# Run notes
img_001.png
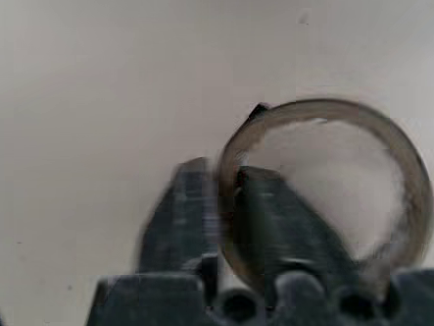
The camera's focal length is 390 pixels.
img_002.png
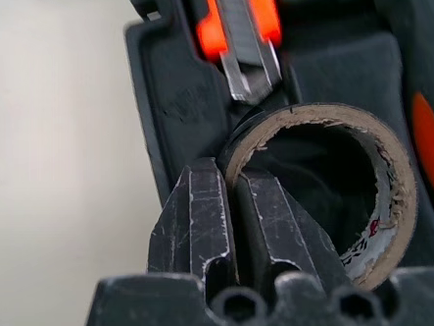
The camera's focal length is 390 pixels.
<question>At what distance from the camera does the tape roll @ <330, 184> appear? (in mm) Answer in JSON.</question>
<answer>{"answer_mm": 109}</answer>
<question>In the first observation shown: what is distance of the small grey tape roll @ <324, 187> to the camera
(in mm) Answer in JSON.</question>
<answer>{"answer_mm": 103}</answer>
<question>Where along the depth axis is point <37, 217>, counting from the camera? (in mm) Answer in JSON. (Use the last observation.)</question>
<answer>{"answer_mm": 142}</answer>
